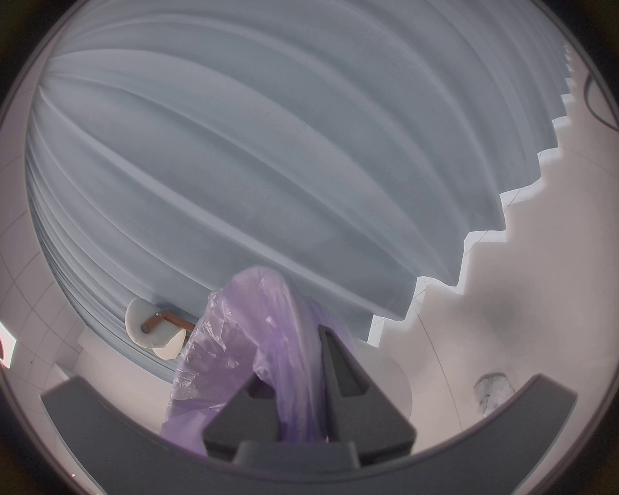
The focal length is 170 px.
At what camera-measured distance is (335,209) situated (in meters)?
0.375

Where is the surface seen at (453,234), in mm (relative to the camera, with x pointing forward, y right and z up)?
(354, 381, 36)

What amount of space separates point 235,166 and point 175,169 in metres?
0.119

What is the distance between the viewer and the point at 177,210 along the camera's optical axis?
0.364 m

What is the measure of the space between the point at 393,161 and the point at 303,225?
218mm

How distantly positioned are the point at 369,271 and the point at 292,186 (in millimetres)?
277

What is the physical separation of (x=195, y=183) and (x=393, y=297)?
551mm

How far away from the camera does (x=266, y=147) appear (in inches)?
10.94

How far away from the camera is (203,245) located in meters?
0.381

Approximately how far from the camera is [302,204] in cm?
34.9

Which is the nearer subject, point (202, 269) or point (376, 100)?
point (376, 100)

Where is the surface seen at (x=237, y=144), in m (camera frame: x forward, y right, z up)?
(0.287, -0.142, 0.207)

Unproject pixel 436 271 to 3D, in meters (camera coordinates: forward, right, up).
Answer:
(0.372, 0.337, -0.060)

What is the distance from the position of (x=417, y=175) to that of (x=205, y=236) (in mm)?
520

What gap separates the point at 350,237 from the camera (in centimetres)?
39.1

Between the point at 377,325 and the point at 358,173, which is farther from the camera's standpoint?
the point at 377,325

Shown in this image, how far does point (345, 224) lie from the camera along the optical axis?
0.389 metres

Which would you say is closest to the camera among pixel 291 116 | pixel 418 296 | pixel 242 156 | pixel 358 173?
pixel 291 116

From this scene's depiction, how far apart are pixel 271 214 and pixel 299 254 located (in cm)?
9.7

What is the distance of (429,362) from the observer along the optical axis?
0.343 meters

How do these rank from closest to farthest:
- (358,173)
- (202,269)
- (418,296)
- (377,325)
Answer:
(358,173) → (202,269) → (418,296) → (377,325)

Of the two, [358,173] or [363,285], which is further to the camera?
[363,285]

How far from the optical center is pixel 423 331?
41.4 cm
